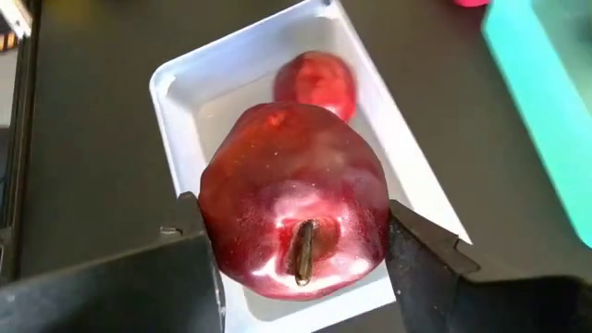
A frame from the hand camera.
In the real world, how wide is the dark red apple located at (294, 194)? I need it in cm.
Just about 5.8 cm.

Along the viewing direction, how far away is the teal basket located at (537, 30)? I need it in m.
0.237 m, roughly.

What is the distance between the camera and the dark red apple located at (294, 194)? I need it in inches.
It's 3.2 in away.

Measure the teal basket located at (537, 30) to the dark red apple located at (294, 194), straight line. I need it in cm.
It comes to 27.2 cm.

